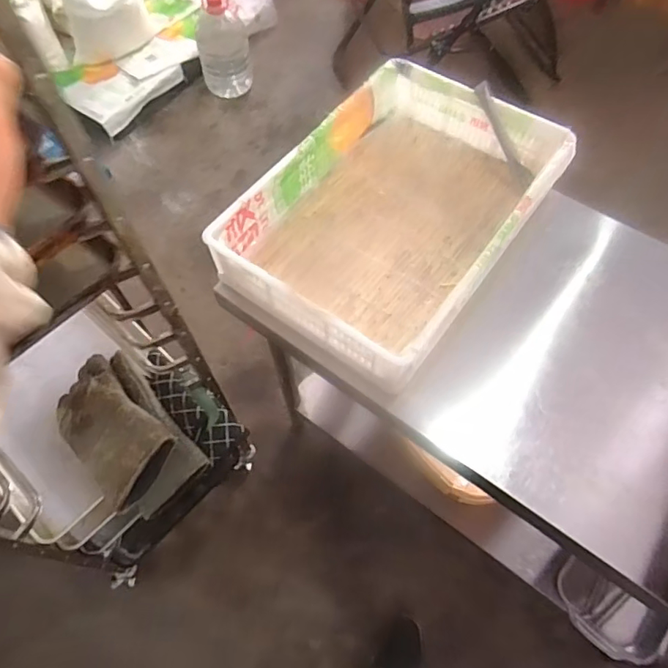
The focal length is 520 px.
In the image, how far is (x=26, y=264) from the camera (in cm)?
34.8

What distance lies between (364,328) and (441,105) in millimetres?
535

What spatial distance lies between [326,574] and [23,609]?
93.0cm

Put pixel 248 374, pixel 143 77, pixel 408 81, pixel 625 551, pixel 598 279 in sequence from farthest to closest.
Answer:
pixel 143 77 → pixel 248 374 → pixel 408 81 → pixel 598 279 → pixel 625 551

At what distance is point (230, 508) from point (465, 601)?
73.1 cm

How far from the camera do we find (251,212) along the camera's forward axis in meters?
0.921

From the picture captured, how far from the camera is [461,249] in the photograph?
0.970 metres

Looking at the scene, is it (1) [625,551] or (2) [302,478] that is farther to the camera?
(2) [302,478]

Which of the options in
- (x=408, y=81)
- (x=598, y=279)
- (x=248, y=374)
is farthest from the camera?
(x=248, y=374)

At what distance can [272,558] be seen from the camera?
1.513m

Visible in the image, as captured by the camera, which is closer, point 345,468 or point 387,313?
point 387,313

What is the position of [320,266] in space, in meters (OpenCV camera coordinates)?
(-0.025, -0.125, 0.967)

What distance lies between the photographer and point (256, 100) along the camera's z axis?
2.494m

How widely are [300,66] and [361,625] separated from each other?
2502 mm

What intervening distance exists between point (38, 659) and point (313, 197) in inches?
60.15

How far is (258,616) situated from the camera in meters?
1.434

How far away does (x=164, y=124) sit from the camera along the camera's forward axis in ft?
7.818

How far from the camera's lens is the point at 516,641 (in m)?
1.381

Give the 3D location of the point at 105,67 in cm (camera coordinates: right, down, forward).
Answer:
(-104.8, -122.2, 237.1)

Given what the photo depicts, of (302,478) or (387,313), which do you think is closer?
(387,313)

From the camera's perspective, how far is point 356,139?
110.0cm

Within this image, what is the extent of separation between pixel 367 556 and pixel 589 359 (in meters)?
0.929

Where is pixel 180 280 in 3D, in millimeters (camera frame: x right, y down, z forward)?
(-614, -215, 2071)
